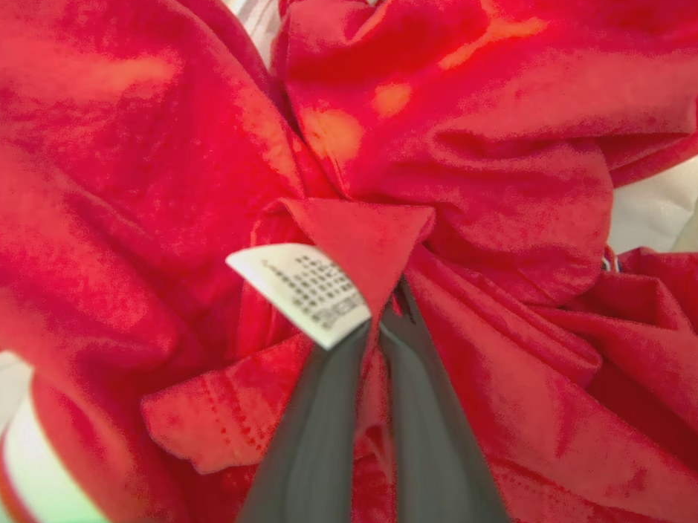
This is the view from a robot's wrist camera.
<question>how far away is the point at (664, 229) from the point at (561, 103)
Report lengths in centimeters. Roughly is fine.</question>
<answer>Roughly 9cm.</answer>
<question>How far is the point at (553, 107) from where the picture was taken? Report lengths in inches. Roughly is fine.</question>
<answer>About 5in from the camera.</answer>
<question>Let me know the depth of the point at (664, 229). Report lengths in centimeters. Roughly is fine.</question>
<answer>Estimated at 16cm.</answer>
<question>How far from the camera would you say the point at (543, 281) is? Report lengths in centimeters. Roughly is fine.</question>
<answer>13cm from the camera.</answer>
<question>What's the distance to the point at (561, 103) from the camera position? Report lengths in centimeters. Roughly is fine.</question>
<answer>Around 12cm.</answer>
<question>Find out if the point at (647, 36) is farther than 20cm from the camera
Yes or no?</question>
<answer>No</answer>
